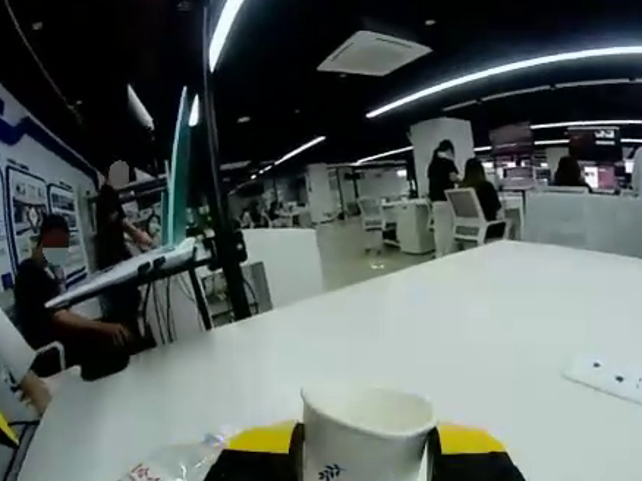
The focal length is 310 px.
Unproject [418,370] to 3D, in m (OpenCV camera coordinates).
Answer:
(0.099, 0.132, 0.285)

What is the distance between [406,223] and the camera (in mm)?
4118

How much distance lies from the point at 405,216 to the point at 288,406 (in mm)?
4067

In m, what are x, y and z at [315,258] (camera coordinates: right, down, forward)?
(-0.035, 0.124, 2.105)

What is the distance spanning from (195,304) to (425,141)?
15.240 ft

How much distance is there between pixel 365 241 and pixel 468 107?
3.05 meters

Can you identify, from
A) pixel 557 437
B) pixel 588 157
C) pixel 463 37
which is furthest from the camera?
pixel 463 37

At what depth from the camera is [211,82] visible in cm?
55.4

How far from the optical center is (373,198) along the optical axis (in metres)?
4.93

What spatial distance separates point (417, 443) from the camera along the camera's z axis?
84 mm

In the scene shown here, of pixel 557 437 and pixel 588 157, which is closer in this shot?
pixel 557 437

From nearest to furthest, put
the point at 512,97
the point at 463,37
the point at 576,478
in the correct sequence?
the point at 576,478
the point at 463,37
the point at 512,97

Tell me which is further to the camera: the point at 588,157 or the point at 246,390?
the point at 588,157

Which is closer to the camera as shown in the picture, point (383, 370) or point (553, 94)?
point (383, 370)

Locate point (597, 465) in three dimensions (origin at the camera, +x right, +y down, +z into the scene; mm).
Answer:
(182, 143, 98)

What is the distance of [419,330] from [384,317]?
0.245ft

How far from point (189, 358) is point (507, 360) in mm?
419

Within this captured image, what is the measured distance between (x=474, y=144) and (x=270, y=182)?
3.58 m

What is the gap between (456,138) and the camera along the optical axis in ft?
15.47

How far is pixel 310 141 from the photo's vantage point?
17.311 feet

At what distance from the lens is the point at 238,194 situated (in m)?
5.23

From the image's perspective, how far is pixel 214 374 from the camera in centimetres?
34.7

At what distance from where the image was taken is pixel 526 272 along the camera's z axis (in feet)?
1.72
